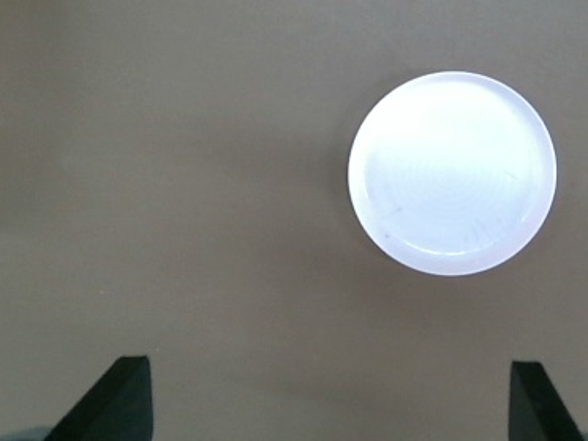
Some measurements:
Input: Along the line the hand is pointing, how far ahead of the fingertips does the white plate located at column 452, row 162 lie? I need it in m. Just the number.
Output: 0.40
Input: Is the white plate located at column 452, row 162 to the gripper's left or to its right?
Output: right
